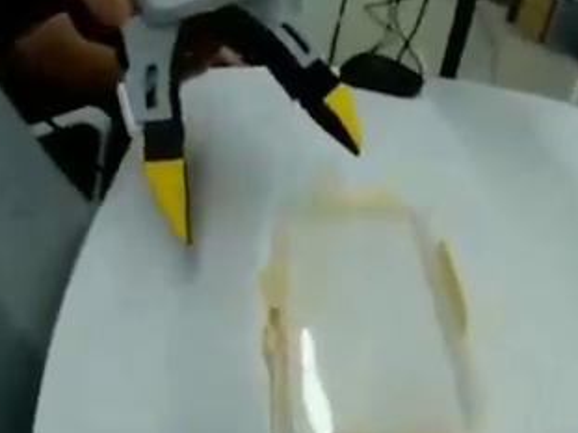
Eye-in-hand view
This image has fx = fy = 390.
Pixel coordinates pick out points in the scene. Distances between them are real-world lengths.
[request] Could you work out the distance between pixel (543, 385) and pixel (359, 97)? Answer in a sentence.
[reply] That's roughly 35.0 centimeters.
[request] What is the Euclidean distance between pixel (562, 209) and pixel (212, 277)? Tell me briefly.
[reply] About 30.4 centimeters, straight-line.
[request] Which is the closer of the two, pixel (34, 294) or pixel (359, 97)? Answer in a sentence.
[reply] Pixel (34, 294) is in front.
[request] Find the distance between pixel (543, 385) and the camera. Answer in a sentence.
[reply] Pixel (543, 385) sits about 17.8 centimeters away.
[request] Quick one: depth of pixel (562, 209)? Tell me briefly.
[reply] About 29.7 centimeters.
